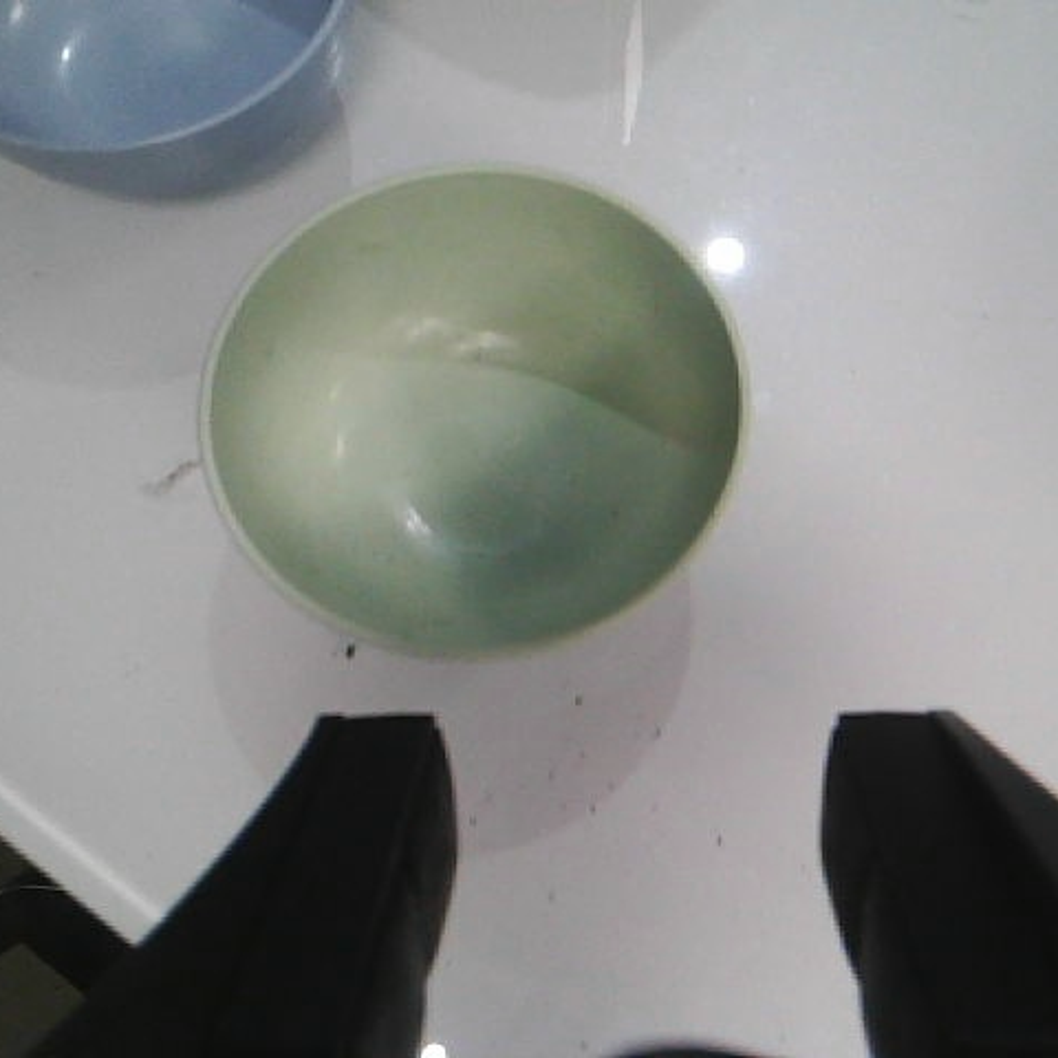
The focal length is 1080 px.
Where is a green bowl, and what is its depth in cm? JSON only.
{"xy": [470, 424], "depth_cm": 30.8}
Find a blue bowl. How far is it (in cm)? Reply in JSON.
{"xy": [137, 98], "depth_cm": 35.4}
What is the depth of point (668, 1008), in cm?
27.8
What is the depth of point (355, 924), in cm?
8.2
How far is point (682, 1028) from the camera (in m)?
0.277
